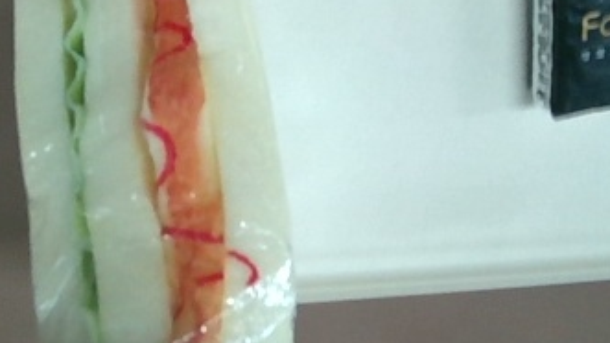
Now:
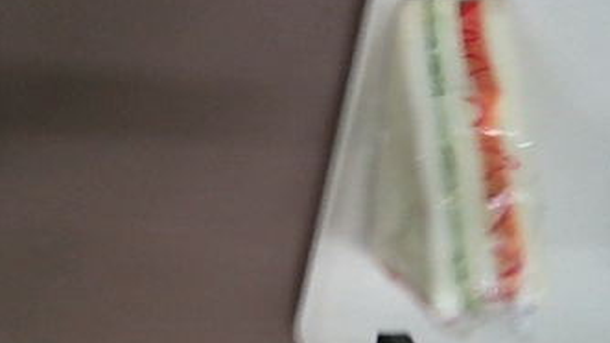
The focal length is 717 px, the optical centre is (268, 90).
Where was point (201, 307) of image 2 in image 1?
out of view
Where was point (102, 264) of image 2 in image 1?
out of view
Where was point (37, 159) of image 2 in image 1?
out of view
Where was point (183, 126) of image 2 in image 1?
out of view
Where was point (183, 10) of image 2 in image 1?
out of view
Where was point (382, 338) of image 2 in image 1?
on the gripper
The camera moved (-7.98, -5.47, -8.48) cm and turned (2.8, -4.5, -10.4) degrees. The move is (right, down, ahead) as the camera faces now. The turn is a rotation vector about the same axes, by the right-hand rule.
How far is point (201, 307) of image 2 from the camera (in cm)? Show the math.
In image 1: out of view, so can't triangulate
Estimated depth ≈ 40.4 cm
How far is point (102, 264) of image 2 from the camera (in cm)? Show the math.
In image 1: out of view, so can't triangulate
Estimated depth ≈ 39.5 cm
